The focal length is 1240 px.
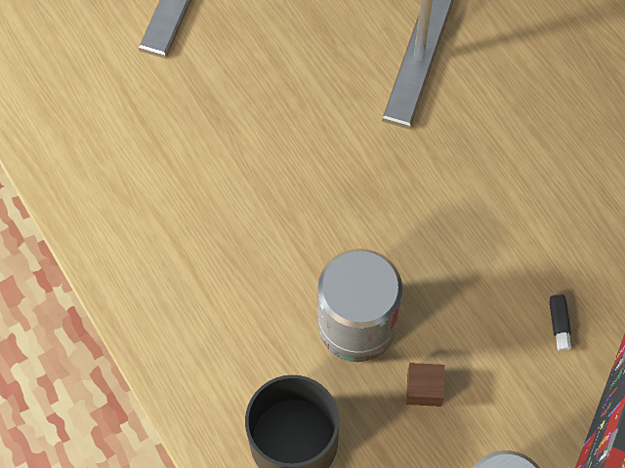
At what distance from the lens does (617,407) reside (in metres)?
0.997

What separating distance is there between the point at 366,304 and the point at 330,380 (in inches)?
4.73

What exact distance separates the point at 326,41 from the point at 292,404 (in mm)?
394

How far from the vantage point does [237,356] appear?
1171 mm

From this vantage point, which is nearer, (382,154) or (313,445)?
(313,445)

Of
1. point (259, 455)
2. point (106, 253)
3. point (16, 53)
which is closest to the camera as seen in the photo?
point (259, 455)

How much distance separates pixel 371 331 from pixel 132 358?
242 millimetres

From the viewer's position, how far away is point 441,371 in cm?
113.3

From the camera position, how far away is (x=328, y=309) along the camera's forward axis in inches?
42.27

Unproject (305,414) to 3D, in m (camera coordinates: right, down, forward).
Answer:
(-0.007, 0.167, 1.144)

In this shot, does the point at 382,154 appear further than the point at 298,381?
Yes

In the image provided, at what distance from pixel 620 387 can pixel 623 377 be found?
0.037ft

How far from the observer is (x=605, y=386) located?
3.769ft

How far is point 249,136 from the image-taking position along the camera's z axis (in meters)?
1.261

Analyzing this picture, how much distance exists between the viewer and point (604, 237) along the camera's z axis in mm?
1215

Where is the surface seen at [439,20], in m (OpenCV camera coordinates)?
(0.133, -0.223, 1.298)

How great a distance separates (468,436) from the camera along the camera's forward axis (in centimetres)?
114.0

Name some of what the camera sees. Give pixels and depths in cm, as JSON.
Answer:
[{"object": "plug", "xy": [561, 321], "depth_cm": 116.8}, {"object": "block", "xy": [425, 384], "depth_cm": 112.8}]
